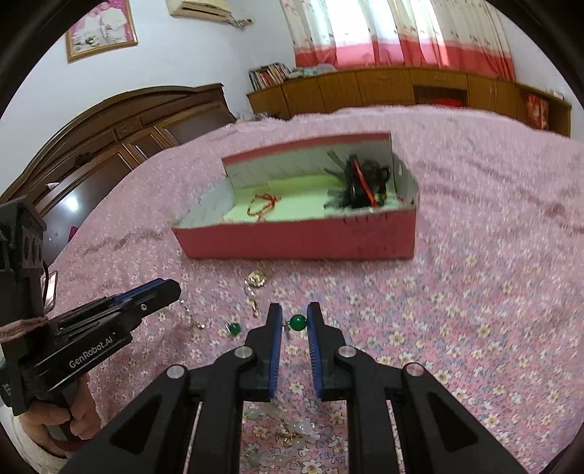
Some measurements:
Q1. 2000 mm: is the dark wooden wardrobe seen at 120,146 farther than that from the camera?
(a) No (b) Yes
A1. (a) No

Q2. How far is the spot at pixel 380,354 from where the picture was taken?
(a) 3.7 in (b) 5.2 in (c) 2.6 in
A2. (b) 5.2 in

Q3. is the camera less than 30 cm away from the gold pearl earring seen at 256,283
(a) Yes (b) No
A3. (a) Yes

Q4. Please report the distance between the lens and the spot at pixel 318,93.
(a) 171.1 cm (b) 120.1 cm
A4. (a) 171.1 cm

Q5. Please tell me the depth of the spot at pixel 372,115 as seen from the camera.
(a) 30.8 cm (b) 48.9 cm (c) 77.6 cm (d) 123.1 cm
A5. (c) 77.6 cm

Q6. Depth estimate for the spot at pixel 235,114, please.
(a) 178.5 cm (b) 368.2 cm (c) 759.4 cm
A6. (a) 178.5 cm

